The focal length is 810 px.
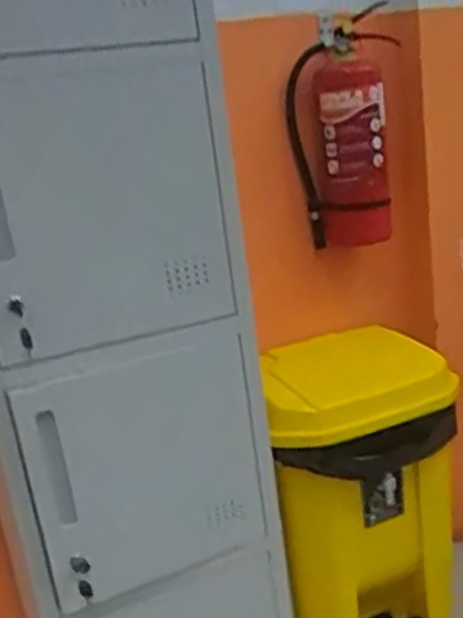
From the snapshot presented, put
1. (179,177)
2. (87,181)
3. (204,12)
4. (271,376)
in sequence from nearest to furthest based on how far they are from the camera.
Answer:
1. (204,12)
2. (179,177)
3. (87,181)
4. (271,376)

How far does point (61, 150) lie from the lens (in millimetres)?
1251

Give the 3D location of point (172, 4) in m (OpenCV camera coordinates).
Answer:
(-0.072, -0.374, 1.061)

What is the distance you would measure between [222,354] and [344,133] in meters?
0.480

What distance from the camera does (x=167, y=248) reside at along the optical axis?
45.42 inches

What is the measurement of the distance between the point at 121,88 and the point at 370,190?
471mm

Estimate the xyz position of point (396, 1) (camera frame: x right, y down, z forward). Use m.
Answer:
(0.292, -0.537, 1.482)

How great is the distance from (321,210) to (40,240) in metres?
0.533

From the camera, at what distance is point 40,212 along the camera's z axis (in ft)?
4.137

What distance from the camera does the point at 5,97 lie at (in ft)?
4.110

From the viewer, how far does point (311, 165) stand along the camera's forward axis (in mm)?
1499

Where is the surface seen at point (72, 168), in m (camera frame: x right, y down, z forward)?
(-0.234, -0.206, 1.254)

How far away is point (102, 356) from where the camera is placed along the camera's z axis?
42.85 inches

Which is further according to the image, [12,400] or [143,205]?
[143,205]

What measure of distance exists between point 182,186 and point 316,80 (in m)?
0.475

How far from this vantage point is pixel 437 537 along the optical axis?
1.409 m

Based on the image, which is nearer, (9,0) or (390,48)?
(9,0)

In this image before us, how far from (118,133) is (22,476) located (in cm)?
49.4

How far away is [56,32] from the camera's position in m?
1.232

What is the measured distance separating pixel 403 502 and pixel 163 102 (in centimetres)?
76.2

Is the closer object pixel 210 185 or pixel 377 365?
pixel 210 185

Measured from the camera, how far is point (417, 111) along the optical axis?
61.13 inches

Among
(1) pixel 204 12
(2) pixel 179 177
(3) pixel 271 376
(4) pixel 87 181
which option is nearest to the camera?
(1) pixel 204 12
